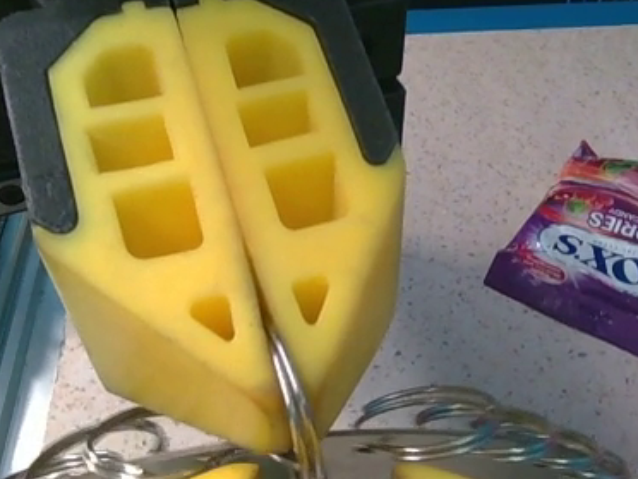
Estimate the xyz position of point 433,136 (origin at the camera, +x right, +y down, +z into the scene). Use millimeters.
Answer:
(91, -82, 537)

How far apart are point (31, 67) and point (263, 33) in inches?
1.32

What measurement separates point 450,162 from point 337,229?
0.439 meters

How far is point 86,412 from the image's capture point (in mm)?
349

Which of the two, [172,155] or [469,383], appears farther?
[469,383]

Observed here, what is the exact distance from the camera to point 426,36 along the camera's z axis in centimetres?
66.1

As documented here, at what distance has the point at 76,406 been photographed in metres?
0.351

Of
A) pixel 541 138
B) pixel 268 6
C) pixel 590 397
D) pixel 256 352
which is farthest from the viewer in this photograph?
pixel 541 138

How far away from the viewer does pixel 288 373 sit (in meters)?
0.080

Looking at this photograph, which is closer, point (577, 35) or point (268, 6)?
point (268, 6)

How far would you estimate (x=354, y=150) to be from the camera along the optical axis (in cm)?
9.3

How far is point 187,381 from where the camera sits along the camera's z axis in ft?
0.276

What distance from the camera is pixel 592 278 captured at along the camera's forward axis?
0.396 m

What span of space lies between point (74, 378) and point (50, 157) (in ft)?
1.000

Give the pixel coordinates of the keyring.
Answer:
[470,440]

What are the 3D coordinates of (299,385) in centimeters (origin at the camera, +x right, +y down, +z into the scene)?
(-0.2, 1.7, 8.0)

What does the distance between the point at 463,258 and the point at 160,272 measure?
0.372 m

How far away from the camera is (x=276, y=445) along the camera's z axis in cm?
8.3
